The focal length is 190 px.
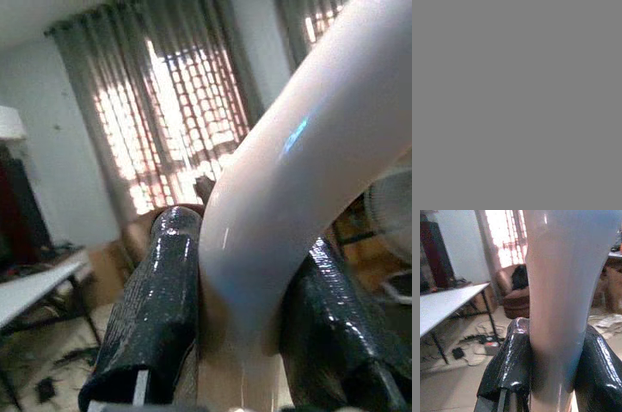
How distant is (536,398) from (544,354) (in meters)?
0.024

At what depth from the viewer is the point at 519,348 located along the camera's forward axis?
0.071 meters

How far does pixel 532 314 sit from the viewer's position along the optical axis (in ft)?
0.215

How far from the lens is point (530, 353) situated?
0.237 feet

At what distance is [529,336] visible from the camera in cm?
7.4

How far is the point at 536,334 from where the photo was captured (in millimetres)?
67

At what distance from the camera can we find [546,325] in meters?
0.062

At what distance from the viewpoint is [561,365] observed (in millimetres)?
67

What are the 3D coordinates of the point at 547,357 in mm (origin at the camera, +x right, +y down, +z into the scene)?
(10, 17, 68)

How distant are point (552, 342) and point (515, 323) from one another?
0.032 metres

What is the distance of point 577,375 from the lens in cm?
7.5

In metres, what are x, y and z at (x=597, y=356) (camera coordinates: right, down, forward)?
(0.029, 0.017, 0.069)

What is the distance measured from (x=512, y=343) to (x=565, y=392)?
0.102ft

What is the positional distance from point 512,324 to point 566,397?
0.133ft

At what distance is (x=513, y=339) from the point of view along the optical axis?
7.5 centimetres

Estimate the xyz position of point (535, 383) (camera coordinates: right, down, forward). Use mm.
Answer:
(6, 29, 76)
